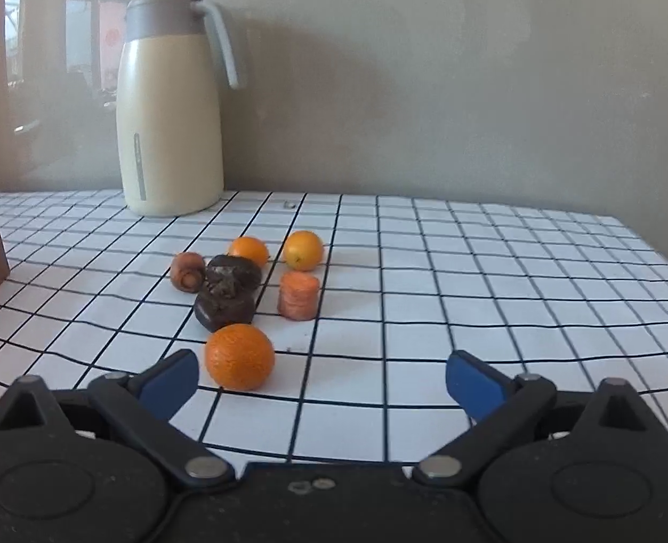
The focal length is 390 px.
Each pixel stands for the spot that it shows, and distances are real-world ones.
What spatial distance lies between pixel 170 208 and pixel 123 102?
14.3 cm

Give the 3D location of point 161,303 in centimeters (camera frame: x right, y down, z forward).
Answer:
(-13.6, 2.6, 29.4)

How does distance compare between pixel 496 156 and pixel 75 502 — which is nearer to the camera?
pixel 75 502

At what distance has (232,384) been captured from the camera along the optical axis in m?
0.21

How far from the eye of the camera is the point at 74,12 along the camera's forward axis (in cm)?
43.6

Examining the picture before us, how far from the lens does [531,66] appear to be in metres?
0.44

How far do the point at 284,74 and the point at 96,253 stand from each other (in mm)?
327

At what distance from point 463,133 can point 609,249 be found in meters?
0.25

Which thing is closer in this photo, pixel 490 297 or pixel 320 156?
pixel 490 297

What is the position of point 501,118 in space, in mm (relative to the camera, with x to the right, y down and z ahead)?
(231, -208, 481)

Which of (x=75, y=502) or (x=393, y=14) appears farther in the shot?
(x=393, y=14)

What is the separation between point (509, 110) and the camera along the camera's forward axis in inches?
18.68

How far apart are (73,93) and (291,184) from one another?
40.6 cm

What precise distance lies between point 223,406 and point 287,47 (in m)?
0.45

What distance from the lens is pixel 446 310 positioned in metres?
0.30

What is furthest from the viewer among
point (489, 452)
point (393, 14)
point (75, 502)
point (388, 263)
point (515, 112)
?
point (515, 112)

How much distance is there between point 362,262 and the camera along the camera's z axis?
1.197ft

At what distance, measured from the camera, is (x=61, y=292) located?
296mm

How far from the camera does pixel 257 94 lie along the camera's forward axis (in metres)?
0.49

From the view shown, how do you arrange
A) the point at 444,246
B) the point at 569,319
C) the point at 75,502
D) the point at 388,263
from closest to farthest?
1. the point at 75,502
2. the point at 569,319
3. the point at 388,263
4. the point at 444,246

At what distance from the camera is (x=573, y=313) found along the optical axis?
0.954ft

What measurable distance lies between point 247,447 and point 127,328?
141mm

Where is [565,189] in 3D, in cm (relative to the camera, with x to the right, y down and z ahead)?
(34.8, -12.0, 51.4)
